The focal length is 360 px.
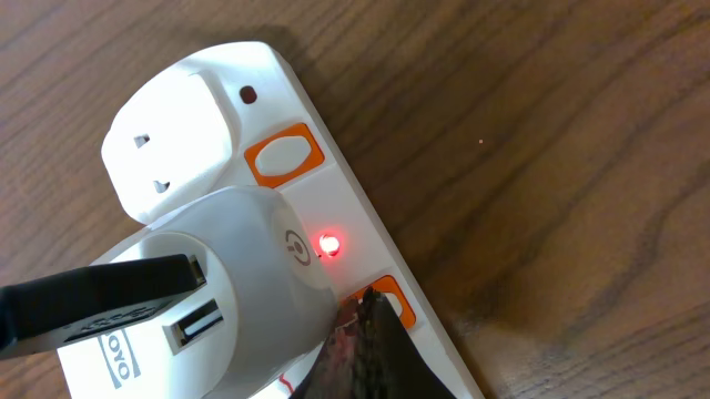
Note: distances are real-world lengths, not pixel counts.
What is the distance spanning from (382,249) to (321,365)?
48 mm

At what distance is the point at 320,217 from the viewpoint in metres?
0.110

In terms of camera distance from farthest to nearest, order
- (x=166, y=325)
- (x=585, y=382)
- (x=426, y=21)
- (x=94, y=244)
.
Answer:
(x=94, y=244) → (x=426, y=21) → (x=585, y=382) → (x=166, y=325)

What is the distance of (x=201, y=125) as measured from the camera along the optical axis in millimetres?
112

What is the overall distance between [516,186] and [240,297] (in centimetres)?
9.1

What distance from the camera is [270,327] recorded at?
7.5 centimetres

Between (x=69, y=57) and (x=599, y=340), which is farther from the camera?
(x=69, y=57)

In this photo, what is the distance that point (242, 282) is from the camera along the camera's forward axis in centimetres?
7.3

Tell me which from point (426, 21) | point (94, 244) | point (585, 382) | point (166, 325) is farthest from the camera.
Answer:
point (94, 244)

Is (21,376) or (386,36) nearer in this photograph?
(386,36)

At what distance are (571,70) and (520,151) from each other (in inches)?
1.20

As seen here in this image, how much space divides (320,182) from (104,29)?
145mm

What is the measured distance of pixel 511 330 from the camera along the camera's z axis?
11.4 centimetres

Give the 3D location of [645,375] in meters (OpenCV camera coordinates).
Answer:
(0.085, 0.052, 0.104)

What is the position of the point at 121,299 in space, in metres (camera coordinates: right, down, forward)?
(-0.040, 0.018, 0.061)

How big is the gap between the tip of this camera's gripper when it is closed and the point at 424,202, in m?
0.051

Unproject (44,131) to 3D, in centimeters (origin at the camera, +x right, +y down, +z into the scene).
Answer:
(-15.2, -3.3, 17.7)

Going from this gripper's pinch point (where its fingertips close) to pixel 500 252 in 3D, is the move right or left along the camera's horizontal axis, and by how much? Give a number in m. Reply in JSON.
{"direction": "right", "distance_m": 0.049}

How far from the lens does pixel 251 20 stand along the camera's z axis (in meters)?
0.148

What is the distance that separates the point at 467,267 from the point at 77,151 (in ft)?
0.599

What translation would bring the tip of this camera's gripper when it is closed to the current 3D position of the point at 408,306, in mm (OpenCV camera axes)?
(17, -3, 9)

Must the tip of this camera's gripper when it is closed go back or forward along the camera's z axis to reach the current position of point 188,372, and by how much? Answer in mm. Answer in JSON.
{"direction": "back", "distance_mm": 20}

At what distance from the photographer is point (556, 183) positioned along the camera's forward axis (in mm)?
114

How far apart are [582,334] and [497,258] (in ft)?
0.108

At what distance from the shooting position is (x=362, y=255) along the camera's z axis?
0.108 m

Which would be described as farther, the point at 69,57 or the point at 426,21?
the point at 69,57

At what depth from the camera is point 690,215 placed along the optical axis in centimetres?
10.5
